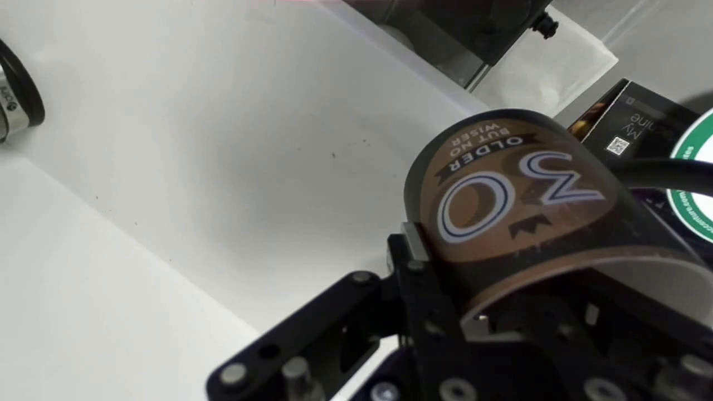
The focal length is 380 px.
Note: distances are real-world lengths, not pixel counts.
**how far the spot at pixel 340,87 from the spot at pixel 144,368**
Approximately 53.9 centimeters.

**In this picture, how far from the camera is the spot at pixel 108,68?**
It's 45.6 centimeters away.

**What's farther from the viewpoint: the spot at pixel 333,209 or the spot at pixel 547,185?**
It's the spot at pixel 333,209.

